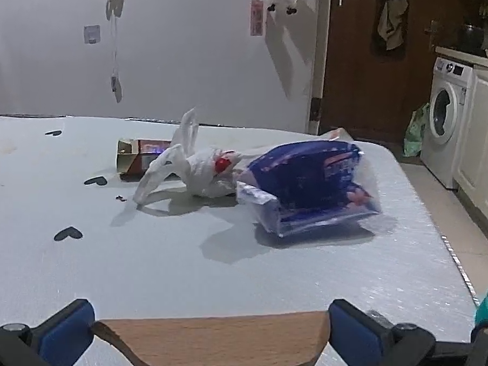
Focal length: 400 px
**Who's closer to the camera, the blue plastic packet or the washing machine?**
blue plastic packet

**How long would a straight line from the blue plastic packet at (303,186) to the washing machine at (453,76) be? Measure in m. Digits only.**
2.58

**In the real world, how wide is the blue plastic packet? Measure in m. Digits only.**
0.08

